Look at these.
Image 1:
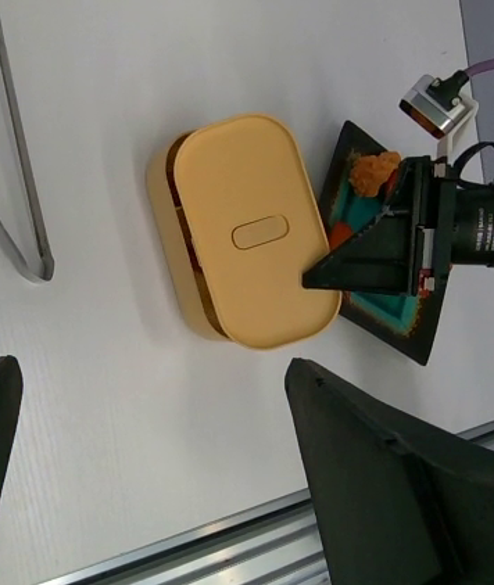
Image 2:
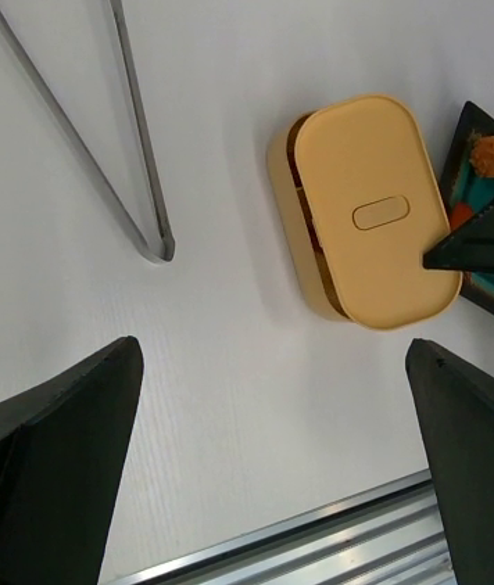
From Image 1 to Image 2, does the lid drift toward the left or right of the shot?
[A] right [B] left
A
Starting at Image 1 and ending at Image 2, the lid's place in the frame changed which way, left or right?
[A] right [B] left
A
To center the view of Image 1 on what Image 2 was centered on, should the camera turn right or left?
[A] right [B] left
B
